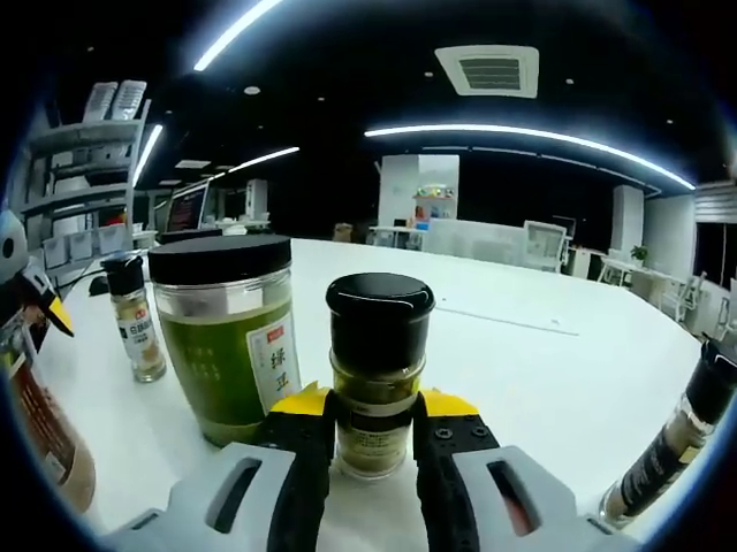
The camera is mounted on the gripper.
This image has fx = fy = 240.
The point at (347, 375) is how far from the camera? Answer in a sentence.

The z-distance from the camera to the point at (347, 375) is 82 mm.

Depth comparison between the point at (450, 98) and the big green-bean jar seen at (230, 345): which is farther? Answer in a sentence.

From the camera's viewpoint, the farther of the point at (450, 98) and the big green-bean jar seen at (230, 345) is the point at (450, 98).

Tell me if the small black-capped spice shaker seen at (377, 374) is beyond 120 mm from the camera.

No

